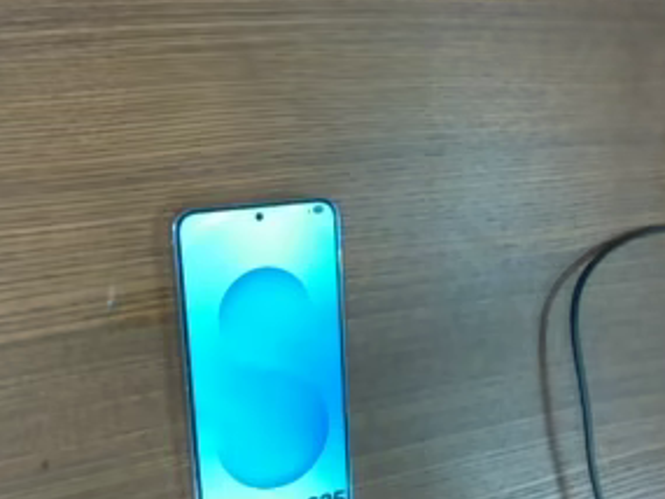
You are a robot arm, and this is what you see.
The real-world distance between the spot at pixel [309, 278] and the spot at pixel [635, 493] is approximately 25 cm.
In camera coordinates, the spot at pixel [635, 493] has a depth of 43 cm.
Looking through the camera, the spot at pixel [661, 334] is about 43 cm away.
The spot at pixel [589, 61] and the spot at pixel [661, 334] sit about 16 cm from each other.
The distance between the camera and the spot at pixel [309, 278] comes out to 31 cm.
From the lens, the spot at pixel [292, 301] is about 31 cm away.
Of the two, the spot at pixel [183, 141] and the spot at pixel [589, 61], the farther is the spot at pixel [589, 61].
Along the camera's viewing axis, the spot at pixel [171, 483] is 30 cm out.
